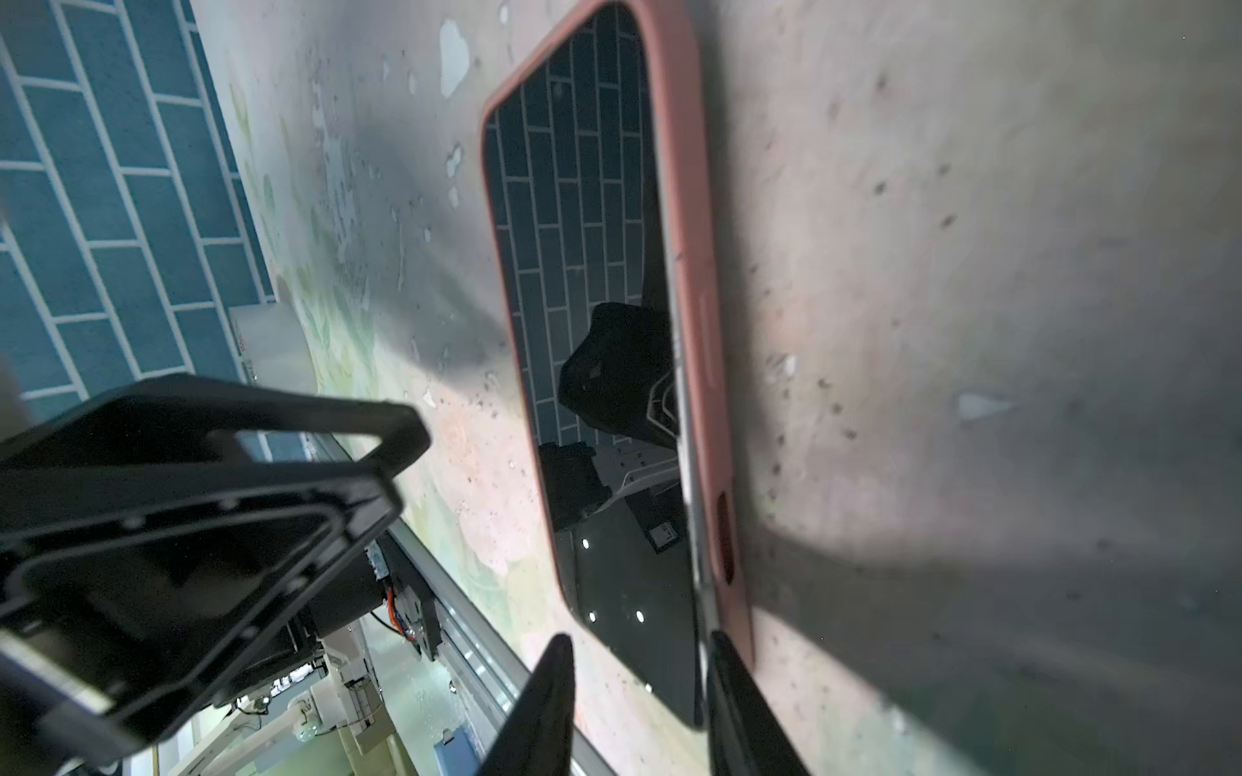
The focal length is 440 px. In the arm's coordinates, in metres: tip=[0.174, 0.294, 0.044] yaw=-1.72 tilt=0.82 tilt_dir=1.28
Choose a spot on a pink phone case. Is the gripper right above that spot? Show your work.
Pink phone case: pixel (666, 33)
Where the gripper would land: (690, 601)
Gap right in the image ≈ -0.007 m
Gap up in the image ≈ 0.108 m
Image right, in the arm's axes = (cos(yaw), sin(yaw)) = (cos(-1.72), sin(-1.72)) = (-0.149, -0.989)
Image up, in the arm's axes = (-sin(yaw), cos(yaw)) = (0.989, -0.149)
Move = gap right · image right + gap up · image up = -0.007 · (-0.149, -0.989) + 0.108 · (0.989, -0.149) = (0.108, -0.009) m
Target = tip + move = (0.174, 0.294) + (0.108, -0.009) = (0.282, 0.285) m
Length of the move = √(0.108² + (-0.009)²) = 0.108 m
Lined up (within 0.02 m)? 0.108 ≥ 0.02, so no
